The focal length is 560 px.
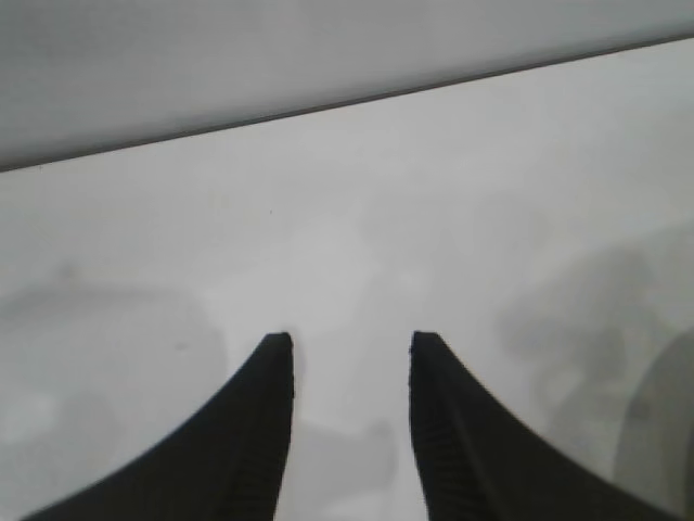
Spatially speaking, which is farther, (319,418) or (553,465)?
(319,418)

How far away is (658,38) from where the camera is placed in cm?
34.6

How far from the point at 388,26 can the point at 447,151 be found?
7.2 centimetres

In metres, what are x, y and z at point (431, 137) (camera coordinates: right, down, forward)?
(0.040, -0.056, 0.289)

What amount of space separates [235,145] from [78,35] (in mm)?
84

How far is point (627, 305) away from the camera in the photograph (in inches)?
11.38

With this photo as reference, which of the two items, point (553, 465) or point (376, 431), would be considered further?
point (376, 431)

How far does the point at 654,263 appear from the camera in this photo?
30.0 centimetres

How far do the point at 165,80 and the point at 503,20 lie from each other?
0.160 meters

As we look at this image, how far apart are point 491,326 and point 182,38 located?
18.4 centimetres

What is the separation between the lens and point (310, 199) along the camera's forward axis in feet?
0.872

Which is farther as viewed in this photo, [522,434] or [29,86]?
[29,86]

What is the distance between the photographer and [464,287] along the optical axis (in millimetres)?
272

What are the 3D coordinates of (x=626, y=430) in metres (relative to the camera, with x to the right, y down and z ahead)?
(0.130, 0.088, 0.269)

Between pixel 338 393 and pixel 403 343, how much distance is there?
38 mm

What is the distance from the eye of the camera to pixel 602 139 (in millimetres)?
314

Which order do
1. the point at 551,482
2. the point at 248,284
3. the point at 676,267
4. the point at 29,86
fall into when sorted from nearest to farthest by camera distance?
the point at 551,482, the point at 29,86, the point at 248,284, the point at 676,267

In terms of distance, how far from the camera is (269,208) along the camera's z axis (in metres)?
0.260

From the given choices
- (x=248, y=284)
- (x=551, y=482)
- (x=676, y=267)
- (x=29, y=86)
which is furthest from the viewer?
(x=676, y=267)

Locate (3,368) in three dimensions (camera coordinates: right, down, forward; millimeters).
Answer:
(-136, 48, 220)

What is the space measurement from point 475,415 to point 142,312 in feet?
0.604

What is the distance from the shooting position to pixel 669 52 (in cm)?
34.4

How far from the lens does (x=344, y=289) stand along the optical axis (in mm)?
259
